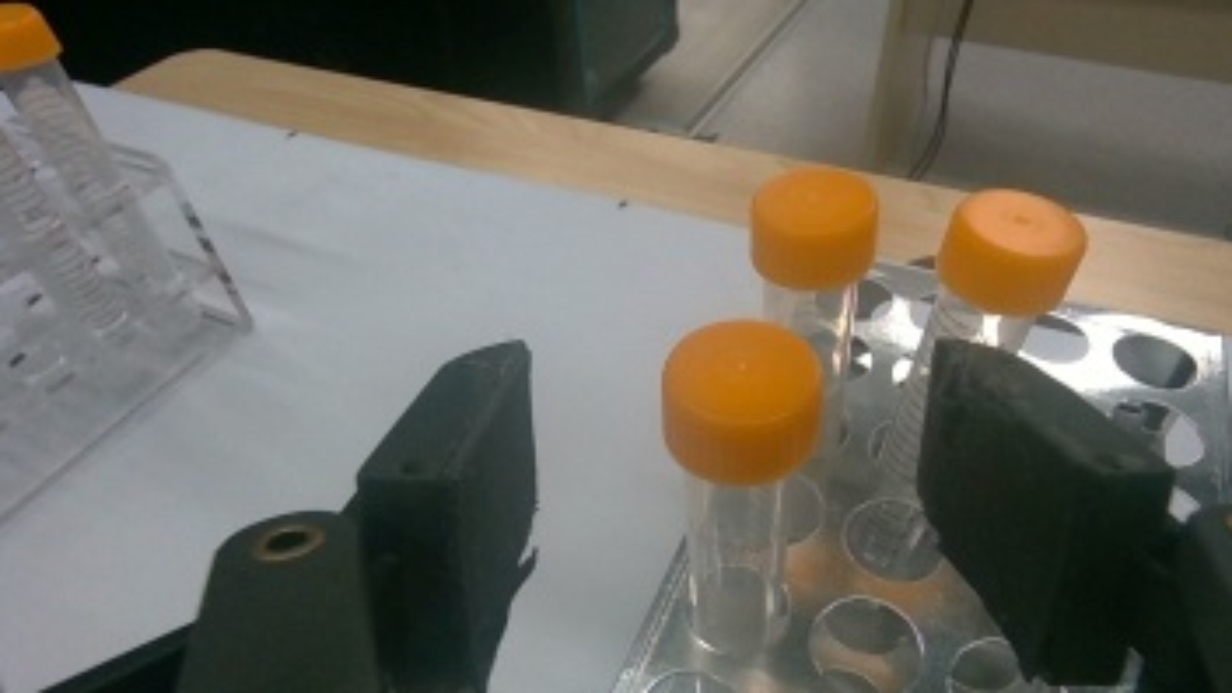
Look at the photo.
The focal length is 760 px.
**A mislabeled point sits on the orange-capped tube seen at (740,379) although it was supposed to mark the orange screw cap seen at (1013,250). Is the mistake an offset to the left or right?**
Left

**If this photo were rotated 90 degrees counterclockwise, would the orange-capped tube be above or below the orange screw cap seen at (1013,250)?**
Below

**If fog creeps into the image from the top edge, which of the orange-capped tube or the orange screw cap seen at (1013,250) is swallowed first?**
The orange screw cap

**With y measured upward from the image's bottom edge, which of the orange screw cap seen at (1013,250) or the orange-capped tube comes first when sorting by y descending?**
The orange screw cap

